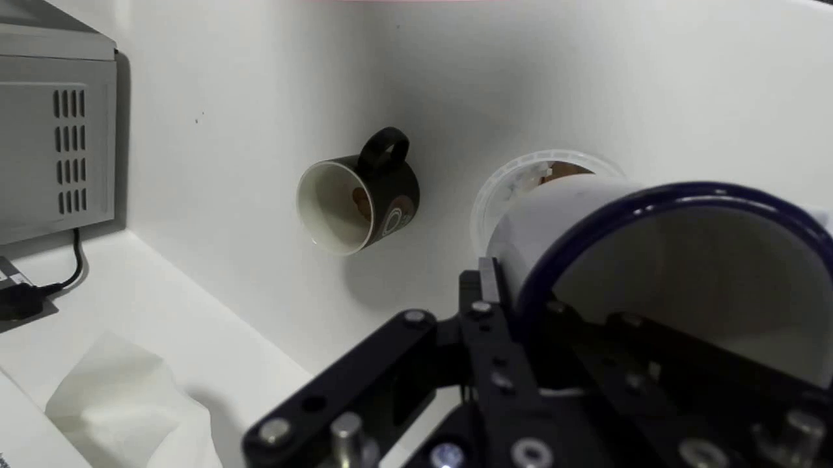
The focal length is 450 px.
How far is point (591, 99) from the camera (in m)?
0.362
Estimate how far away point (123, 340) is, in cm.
42.5
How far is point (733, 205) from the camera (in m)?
0.118
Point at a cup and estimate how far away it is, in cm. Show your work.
Pixel: (356, 200)
Edge pixels: (303, 224), (411, 169)
Apparent size = sqrt((411 - 303)^2 + (224 - 169)^2) = 121 px
Actual size: about 12.1 cm
Distance = focal length * actual size / apparent size = 450 * 12.1 / 121 = 45.0 cm
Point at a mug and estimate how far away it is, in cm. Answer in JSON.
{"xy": [634, 244], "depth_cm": 19.5}
